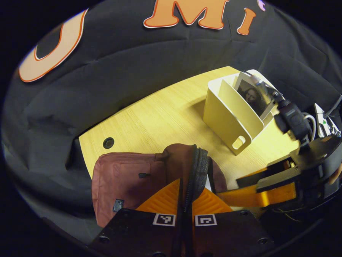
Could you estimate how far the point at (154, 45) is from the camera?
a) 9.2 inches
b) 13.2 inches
b
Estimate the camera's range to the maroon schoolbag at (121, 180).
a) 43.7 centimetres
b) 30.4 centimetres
b
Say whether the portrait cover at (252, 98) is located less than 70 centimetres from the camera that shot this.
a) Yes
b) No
a
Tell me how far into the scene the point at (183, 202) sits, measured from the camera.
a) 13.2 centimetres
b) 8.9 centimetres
b
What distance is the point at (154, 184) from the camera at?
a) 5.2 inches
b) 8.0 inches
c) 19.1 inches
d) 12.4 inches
d
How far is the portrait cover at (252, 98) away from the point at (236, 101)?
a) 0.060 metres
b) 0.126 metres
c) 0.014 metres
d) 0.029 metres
a
